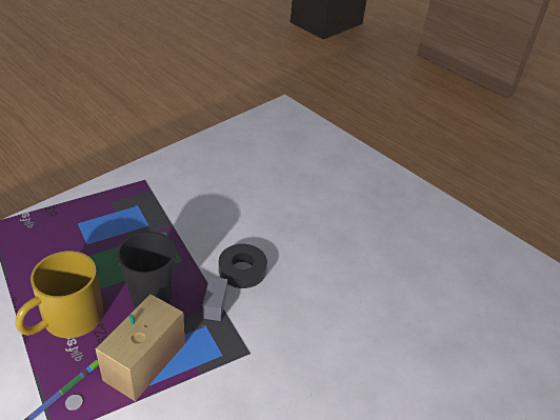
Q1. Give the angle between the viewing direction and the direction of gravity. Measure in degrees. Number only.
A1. 48

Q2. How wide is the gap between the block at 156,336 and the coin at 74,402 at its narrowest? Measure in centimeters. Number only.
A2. 3.1

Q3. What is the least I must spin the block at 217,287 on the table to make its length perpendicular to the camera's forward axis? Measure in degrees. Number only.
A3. 84

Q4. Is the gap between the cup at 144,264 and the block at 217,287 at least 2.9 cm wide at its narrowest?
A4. yep

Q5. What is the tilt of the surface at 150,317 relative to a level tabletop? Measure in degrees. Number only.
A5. 0

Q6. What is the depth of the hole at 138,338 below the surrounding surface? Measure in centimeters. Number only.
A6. 0.3

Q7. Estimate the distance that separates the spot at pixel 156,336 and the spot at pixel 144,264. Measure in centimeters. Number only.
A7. 14.3

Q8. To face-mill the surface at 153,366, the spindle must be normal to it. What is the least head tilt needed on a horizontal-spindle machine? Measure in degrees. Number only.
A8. 0

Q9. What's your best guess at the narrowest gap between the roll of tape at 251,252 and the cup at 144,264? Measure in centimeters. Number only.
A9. 7.3

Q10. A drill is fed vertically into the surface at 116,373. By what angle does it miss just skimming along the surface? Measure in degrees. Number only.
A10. 0

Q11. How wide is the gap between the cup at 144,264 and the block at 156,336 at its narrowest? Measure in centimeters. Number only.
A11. 1.3

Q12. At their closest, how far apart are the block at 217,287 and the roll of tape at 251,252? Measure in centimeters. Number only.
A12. 1.2

